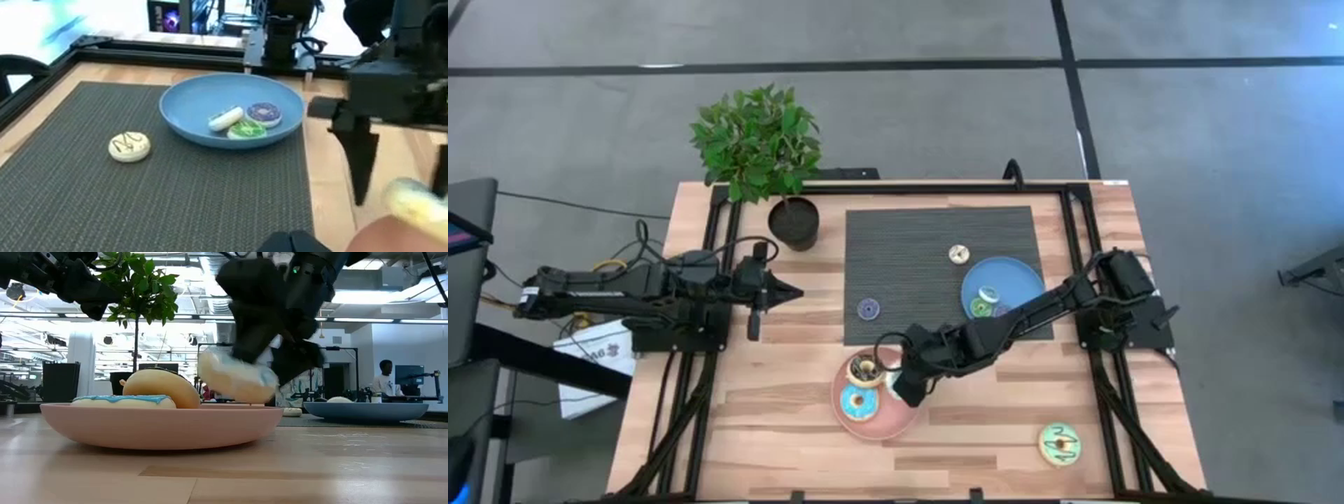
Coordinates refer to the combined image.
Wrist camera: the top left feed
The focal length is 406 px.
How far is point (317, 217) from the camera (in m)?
0.428
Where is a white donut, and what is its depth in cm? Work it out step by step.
Position in the image: (431, 210)
Endpoints: (422, 230), (440, 198)
Size in pixels = sqrt((440 - 422)**2 + (230 - 198)**2) = 37 px
Physical size ~ 3.1 cm
Distance = focal length * physical size / size in pixels = 406 * 3.1 / 37 = 34.0 cm
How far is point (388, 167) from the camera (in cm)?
51.5
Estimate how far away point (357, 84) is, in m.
0.303
